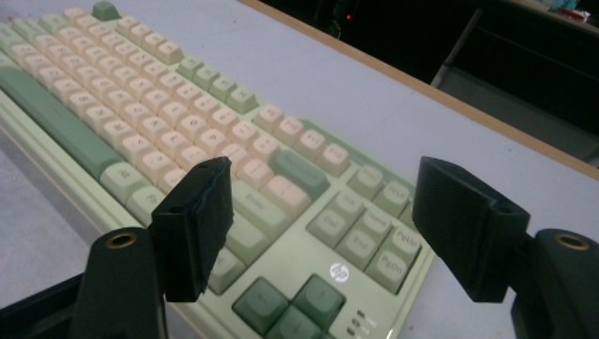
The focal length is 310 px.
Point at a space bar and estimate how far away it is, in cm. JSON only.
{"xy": [79, 141], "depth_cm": 17.4}
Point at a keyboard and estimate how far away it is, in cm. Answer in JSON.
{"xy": [122, 110], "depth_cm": 20.2}
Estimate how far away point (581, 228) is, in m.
0.278
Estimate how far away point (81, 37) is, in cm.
24.9
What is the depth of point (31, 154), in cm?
18.2
